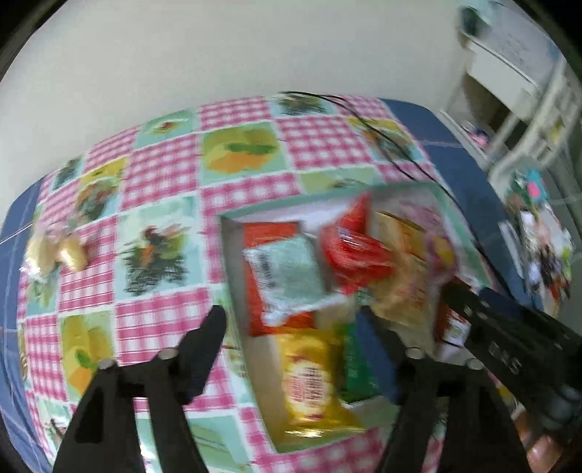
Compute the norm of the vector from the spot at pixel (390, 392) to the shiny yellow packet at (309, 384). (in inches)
4 in
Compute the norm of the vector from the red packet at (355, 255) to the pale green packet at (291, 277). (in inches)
2 in
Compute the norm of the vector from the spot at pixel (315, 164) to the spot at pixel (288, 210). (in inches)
4 in
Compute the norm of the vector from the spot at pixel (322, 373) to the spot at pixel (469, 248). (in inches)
10 in
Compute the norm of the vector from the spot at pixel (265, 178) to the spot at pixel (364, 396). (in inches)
10 in
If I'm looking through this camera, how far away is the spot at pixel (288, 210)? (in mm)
242 mm
